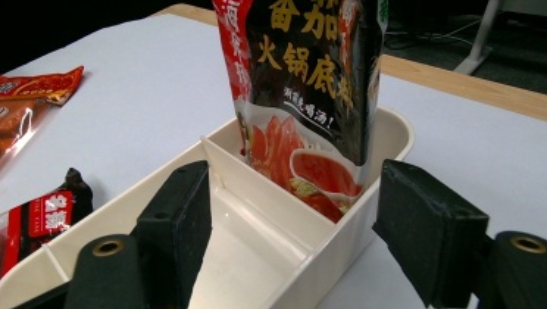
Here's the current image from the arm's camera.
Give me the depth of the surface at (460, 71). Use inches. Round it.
58 in.
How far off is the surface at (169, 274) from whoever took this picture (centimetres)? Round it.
7 cm.
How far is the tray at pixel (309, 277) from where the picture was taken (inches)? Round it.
6 in.
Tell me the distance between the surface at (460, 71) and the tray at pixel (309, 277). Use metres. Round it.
1.64 m.
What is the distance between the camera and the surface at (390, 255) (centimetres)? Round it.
22 cm.
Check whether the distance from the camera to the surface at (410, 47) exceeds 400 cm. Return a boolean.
False
